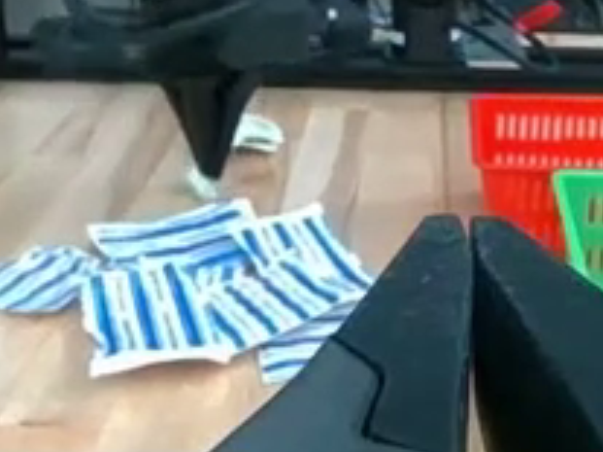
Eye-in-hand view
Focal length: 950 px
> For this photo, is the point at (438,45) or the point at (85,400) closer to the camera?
point at (85,400)
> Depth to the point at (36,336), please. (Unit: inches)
17.7
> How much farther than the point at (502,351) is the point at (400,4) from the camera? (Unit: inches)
25.8
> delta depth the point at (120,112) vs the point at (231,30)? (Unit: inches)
9.7
